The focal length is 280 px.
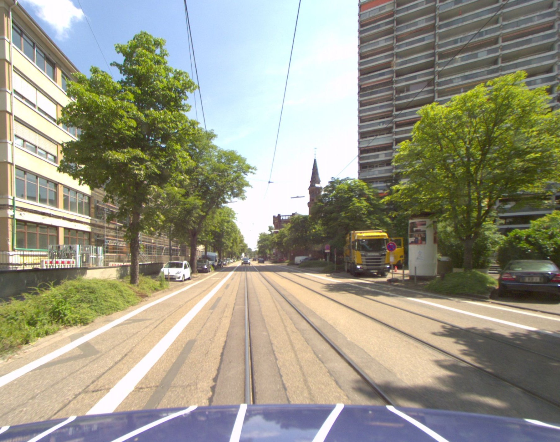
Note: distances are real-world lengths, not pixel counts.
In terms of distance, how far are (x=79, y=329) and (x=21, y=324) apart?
3.87 ft

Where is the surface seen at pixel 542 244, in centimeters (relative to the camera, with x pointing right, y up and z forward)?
(1378, -144, 1714)

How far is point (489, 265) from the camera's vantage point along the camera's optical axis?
22.3 m

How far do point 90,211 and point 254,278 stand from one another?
72.2 feet

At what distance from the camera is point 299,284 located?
18018 mm

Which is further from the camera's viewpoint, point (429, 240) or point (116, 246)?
point (116, 246)

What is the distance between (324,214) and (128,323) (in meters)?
28.7

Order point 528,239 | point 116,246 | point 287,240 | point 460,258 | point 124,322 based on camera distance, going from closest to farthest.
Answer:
point 124,322
point 528,239
point 460,258
point 116,246
point 287,240

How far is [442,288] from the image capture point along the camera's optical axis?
44.5 feet

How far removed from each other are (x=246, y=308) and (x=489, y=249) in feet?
63.8

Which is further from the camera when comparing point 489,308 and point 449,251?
point 449,251

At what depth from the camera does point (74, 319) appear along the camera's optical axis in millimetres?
6069

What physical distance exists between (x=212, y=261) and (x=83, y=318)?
31292mm

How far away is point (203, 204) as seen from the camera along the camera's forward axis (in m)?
22.8

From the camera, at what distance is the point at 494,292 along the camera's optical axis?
45.2 feet

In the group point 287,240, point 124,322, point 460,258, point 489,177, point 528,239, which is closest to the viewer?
point 124,322

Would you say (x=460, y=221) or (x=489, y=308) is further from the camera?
(x=460, y=221)

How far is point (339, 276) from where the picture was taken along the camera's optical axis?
2587cm

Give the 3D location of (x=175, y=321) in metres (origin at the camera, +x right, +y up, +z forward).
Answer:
(-2.77, -2.64, 6.94)

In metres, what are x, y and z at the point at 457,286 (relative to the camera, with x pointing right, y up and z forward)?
(7.36, -2.86, 12.80)

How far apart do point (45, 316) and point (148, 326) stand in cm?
228

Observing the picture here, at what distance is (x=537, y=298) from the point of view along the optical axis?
34.5 feet

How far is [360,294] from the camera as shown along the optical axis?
13.7 metres
